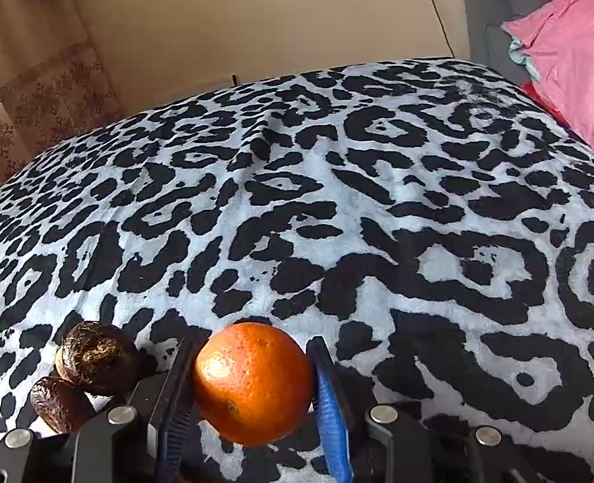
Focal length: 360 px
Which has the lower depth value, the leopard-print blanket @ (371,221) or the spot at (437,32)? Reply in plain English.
Should be the leopard-print blanket @ (371,221).
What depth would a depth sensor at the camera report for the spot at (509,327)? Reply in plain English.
It's roughly 5.8 inches from the lens.
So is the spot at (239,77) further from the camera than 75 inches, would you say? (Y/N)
N
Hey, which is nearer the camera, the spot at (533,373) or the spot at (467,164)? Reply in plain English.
The closer one is the spot at (533,373).
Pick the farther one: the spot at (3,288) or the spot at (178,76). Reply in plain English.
The spot at (178,76), it's more distant.
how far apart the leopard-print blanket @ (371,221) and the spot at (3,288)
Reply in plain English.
Around 12.2 inches, point to point.
